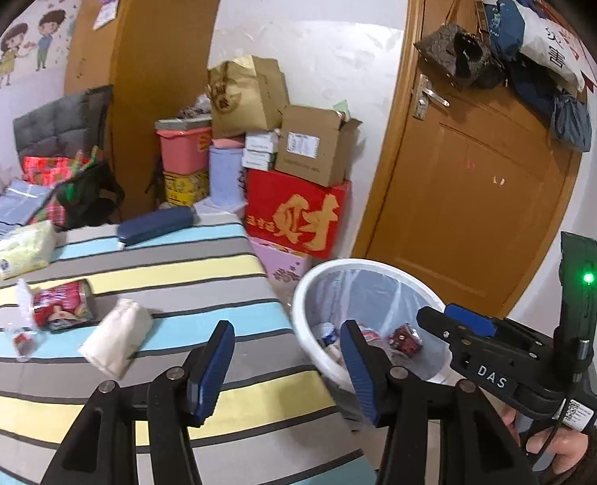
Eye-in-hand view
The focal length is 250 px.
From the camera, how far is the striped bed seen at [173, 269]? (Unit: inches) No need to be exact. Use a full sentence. As far as I can tell, the striped bed seen at [173, 269] is 12 inches from the camera.
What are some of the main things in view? Striped bed, lined bin, stacked boxes, door, hanging bags, grippers
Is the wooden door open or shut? The wooden door is shut.
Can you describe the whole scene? A room is seen from behind black gripper jaws, with a striped cover on the left holding a few packages and crumpled items. A white bin with a liner stands beside it, near a stack of boxes and containers against the wall. Bags hang on a brown wooden door at the right, where a hand holds a gripper device.
